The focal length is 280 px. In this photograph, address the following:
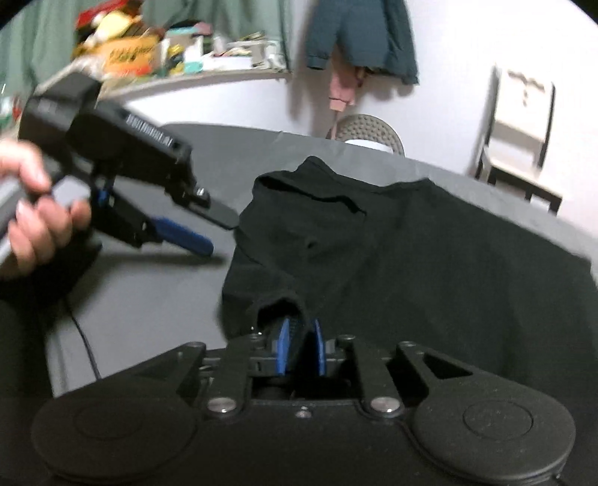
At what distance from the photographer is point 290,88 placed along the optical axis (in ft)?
4.018

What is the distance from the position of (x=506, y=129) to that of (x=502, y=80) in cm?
26.5

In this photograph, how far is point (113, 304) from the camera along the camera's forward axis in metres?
0.226

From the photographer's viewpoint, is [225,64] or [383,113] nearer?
[225,64]

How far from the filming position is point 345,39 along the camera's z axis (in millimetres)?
867

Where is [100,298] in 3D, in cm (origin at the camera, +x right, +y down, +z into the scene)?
(-21.1, 4.3, 22.9)

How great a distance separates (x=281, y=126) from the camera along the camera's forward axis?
1314 millimetres

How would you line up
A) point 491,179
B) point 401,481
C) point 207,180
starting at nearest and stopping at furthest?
1. point 401,481
2. point 207,180
3. point 491,179

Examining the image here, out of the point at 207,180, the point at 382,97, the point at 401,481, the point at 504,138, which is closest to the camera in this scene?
the point at 401,481

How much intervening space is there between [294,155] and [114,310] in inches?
16.21

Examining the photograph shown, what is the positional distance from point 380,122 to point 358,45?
57.1 cm

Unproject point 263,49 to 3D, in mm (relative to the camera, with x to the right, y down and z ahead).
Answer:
(-172, -929, 963)

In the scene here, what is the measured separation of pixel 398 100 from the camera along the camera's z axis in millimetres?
1286

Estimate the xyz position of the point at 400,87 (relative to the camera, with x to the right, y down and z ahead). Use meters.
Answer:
(0.547, -0.932, 1.235)

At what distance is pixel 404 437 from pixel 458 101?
5.241ft

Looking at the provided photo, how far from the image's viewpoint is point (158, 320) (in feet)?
0.720

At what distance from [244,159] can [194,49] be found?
2.226 ft

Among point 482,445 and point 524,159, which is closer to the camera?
point 482,445

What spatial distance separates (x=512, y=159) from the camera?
39.64 inches

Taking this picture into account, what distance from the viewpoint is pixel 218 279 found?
259 millimetres

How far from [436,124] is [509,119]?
1.418ft

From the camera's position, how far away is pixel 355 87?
1.159 metres

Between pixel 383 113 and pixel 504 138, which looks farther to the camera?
pixel 383 113
